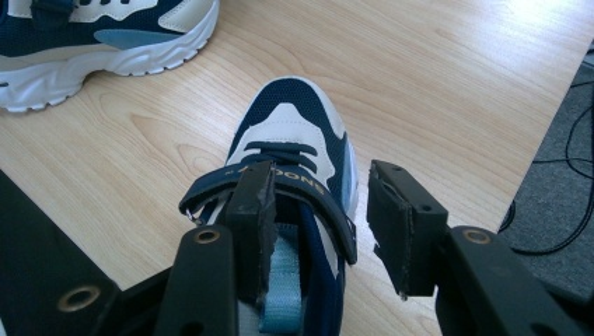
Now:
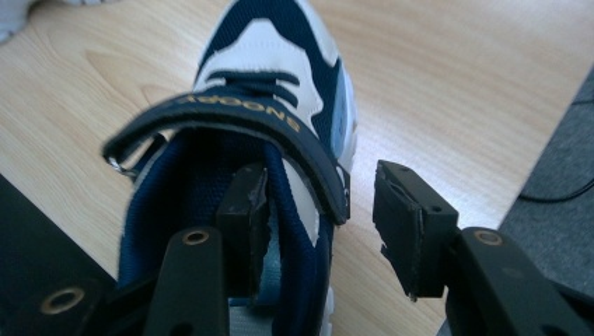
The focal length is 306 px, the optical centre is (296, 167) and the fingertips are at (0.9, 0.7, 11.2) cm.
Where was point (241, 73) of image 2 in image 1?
[271, 144]
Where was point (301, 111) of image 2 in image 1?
[320, 176]
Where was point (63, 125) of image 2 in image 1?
[107, 175]
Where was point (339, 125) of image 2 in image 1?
[347, 186]
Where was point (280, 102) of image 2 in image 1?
[305, 170]
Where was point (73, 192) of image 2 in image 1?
[112, 234]
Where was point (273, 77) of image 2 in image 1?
[298, 149]
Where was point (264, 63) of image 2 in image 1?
[289, 137]
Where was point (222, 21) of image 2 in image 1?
[254, 102]
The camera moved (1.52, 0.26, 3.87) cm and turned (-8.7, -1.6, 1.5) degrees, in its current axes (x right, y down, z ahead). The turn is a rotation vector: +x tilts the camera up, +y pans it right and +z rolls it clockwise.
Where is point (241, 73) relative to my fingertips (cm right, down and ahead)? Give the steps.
Same point in image 1: (271, 144)
Lens distortion: small
Corrected for the turn = (271, 144) rotated by (8.7, 1.6, -1.5) degrees = (278, 97)
Shift in x = 278 - 241 = 37 px
Pixels from centre = 278 - 296 = -18 px
Depth = (focal length * move right - pixels from centre * move ahead) / shift = (306 * 1.52 - (-18) * 3.87) / 37 = (465.12 - (-69.66)) / 37 = 534.78 / 37 = 14.5 cm
Right of the camera = (x - centre x) * depth / focal length = (241 - 296) * 14.5 / 306 = -2.6 cm
Down from the camera = (y - centre y) * depth / focal length = (73 - 167) * 14.5 / 306 = -4.5 cm
Offset = (right, down, depth) - fingertips = (-2.6, -4.5, 14.5) - (0.9, 0.7, 11.2) = (-3.5, -5.2, 3.3) cm
If I closed now, would that point be between the fingertips? no
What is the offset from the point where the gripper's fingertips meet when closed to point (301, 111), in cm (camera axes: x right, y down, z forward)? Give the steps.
Same point in image 1: (320, 176)
Lens distortion: small
Corrected for the turn = (320, 176) rotated by (8.7, 1.6, -1.5) degrees = (328, 129)
Shift in x = 328 - 301 = 27 px
Pixels from centre = 328 - 296 = 32 px
Depth = (focal length * move right - pixels from centre * move ahead) / shift = (306 * 1.52 - 32 * 3.87) / 27 = (465.12 - 123.84) / 27 = 341.28 / 27 = 12.6 cm
Right of the camera = (x - centre x) * depth / focal length = (301 - 296) * 12.6 / 306 = 0.2 cm
Down from the camera = (y - centre y) * depth / focal length = (111 - 167) * 12.6 / 306 = -2.3 cm
Offset = (right, down, depth) - fingertips = (0.2, -2.3, 12.6) - (0.9, 0.7, 11.2) = (-0.7, -3.0, 1.4) cm
If I closed now, would that point be between the fingertips? no
